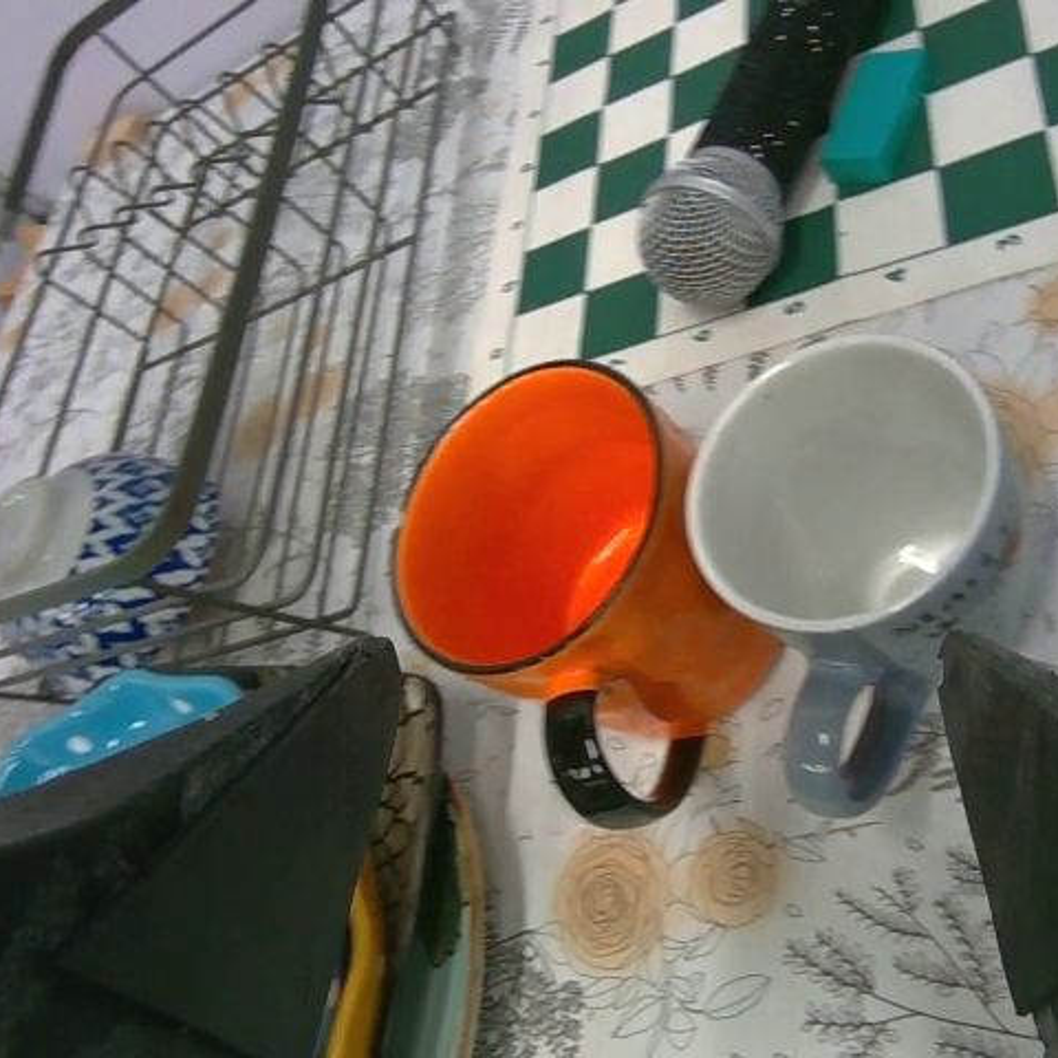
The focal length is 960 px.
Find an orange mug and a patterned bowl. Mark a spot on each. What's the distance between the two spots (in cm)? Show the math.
Orange mug: pixel (556, 600), depth ≈ 31.7 cm
Patterned bowl: pixel (76, 516), depth ≈ 39.7 cm
Offset across the image ≈ 21.4 cm
Depth offset = 39.7 − 31.7 = 8.0 cm
Total distance = √(offset across the image² + depth offset²) = √(21.4² + 8.0²) = 22.8 cm
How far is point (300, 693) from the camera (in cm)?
11.3
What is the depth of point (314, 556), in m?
0.424
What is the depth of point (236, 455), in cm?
49.1
